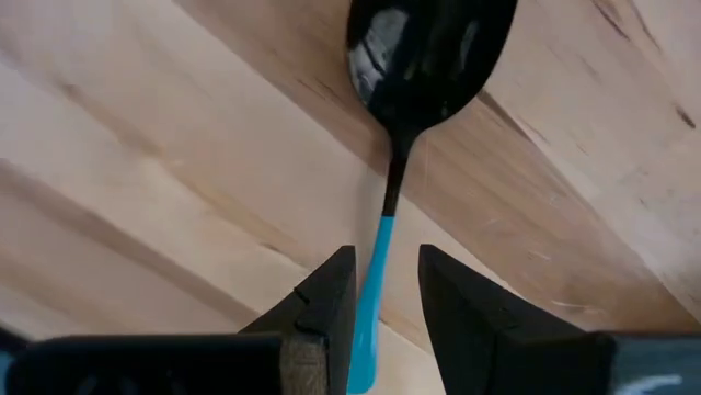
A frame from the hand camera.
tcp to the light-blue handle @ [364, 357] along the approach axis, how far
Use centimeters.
4.6 centimeters.
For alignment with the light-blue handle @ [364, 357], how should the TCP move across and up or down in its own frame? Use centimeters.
0.7 centimeters left, 8.4 centimeters down.
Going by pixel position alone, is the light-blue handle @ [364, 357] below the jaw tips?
Yes.
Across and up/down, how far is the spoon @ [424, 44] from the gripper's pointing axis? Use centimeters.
1.0 centimeters right, 6.2 centimeters up.
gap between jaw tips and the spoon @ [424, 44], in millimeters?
65 millimeters.
